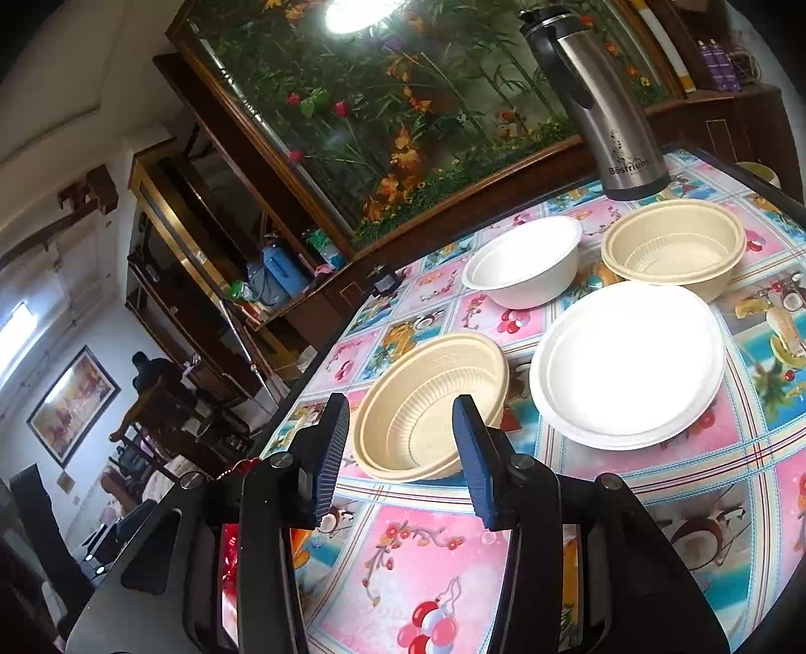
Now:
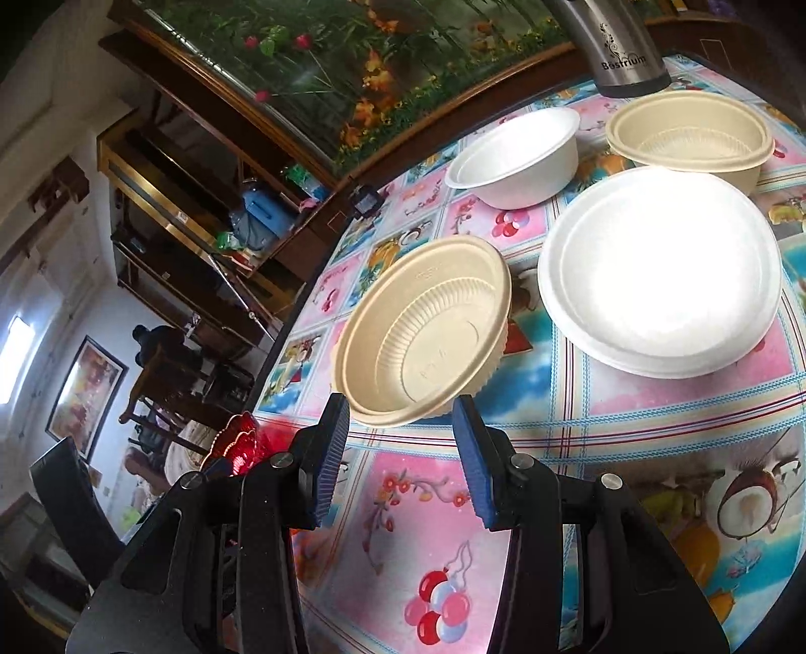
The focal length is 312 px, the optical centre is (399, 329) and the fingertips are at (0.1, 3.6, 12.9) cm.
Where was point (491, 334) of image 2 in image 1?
[490, 415]
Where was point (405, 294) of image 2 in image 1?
[418, 376]
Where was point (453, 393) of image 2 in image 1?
[454, 459]
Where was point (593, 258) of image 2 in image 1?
[577, 358]
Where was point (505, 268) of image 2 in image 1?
[505, 363]
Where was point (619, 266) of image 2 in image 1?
[598, 364]
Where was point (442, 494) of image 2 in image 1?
[437, 540]
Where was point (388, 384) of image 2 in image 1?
[397, 450]
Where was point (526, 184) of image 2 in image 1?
[530, 288]
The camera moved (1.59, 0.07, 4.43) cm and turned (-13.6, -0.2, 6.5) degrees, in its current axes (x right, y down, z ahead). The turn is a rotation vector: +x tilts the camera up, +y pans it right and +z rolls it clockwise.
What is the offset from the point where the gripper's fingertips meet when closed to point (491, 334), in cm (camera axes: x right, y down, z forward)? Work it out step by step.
Same point in image 1: (490, 415)
Lens distortion: small
With the camera's turn undone = (490, 415) rotated by (13.6, 0.2, -6.5) degrees = (493, 329)
Shift in y = 329 - 334 = -5 px, too small to triangulate
Estimated depth: about 14.8 cm
Right of the camera = (x - centre x) * depth / focal length = (491 - 399) * 14.8 / 312 = 4.4 cm
Down from the camera = (y - centre y) * depth / focal length = (334 - 329) * 14.8 / 312 = 0.2 cm
Offset = (right, down, depth) - fingertips = (4.4, 0.2, 14.8) - (0.1, 3.6, 12.9) = (4.3, -3.4, 1.9) cm
Is that point where the fingertips would close? no
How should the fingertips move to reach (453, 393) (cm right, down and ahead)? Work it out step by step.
Same point in image 1: (454, 459)
Lens distortion: too large to triangulate
Estimated depth: about 14.7 cm
Right of the camera = (x - centre x) * depth / focal length = (453 - 399) * 14.7 / 312 = 2.5 cm
Down from the camera = (y - centre y) * depth / focal length = (393 - 329) * 14.7 / 312 = 3.0 cm
Offset = (right, down, depth) - fingertips = (2.5, 3.0, 14.7) - (0.1, 3.6, 12.9) = (2.4, -0.6, 1.8) cm
Is that point where the fingertips would close? no
